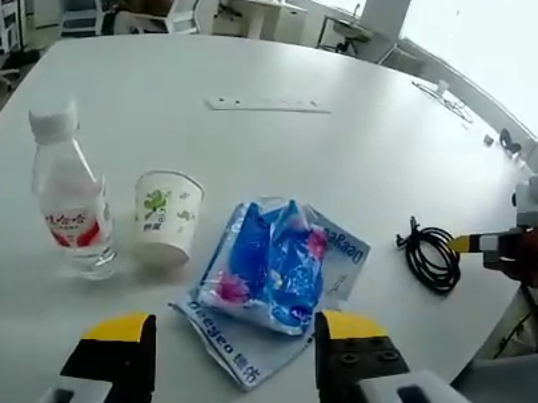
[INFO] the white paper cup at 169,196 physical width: 5.7 centimetres.
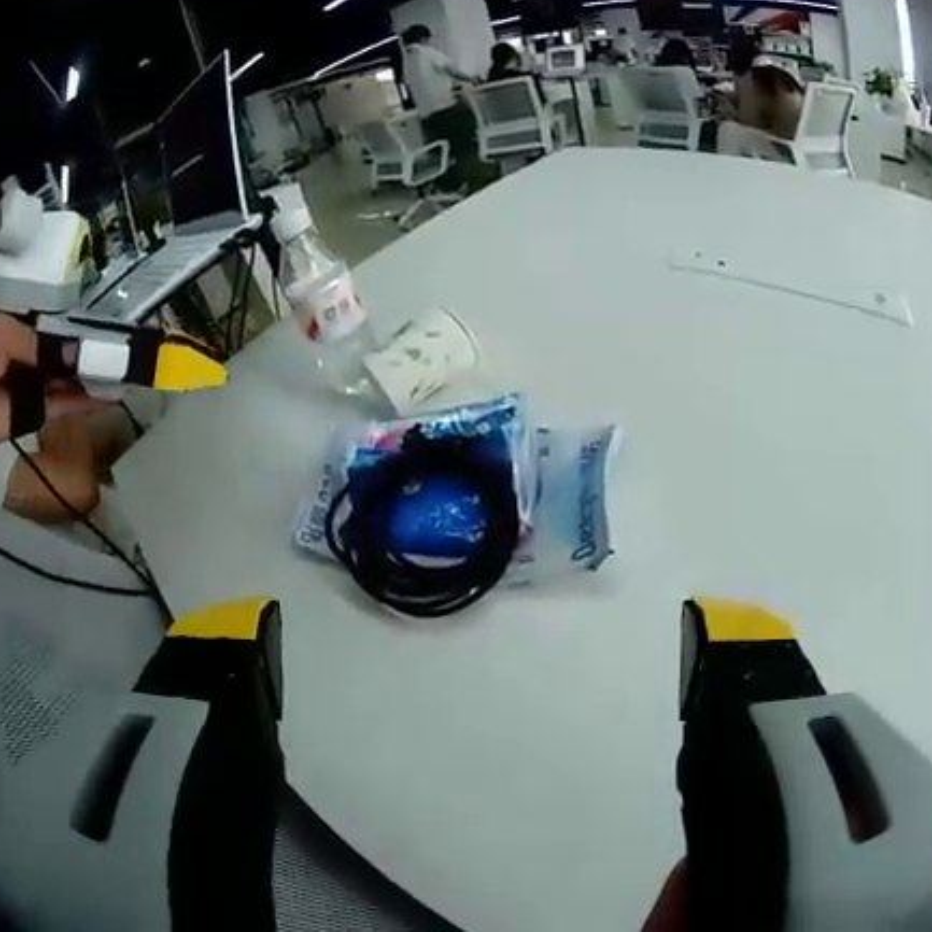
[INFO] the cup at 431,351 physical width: 5.6 centimetres.
